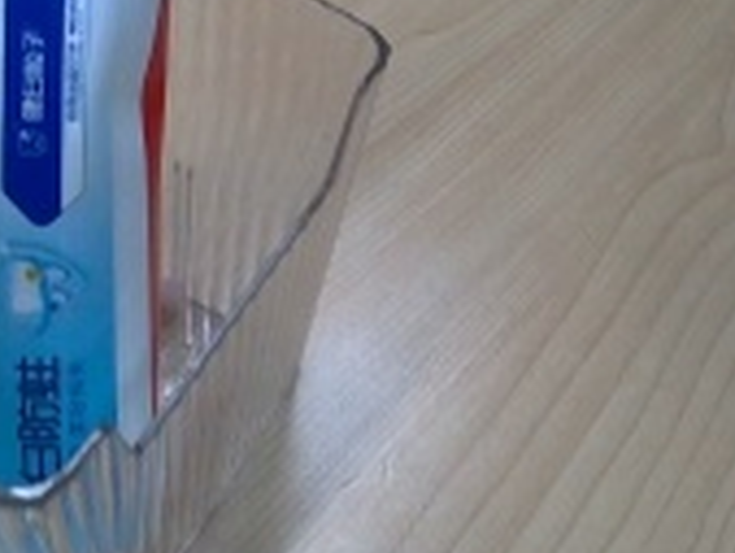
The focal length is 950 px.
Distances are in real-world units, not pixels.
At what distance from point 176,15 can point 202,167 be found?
39mm

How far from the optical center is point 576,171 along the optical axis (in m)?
0.317

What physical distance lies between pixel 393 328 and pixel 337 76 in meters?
0.100

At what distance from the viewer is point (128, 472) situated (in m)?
0.139

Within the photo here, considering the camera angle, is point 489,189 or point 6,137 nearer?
point 6,137

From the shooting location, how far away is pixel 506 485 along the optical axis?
242 millimetres

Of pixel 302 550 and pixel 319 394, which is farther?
pixel 319 394

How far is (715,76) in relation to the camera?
360mm

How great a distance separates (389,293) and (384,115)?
0.246 ft

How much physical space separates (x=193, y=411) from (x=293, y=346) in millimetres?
65

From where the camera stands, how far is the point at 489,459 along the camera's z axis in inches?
9.69

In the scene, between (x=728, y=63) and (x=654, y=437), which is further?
(x=728, y=63)

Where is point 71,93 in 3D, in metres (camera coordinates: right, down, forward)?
(-0.050, -0.031, 0.156)

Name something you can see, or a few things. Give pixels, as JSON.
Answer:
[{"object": "holder", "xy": [228, 280]}]

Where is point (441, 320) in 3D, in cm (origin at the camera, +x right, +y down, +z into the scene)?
(2.0, 1.2, 27.1)

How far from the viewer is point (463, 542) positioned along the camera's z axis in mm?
231

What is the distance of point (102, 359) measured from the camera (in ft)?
0.552

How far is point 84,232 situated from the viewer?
0.529 ft
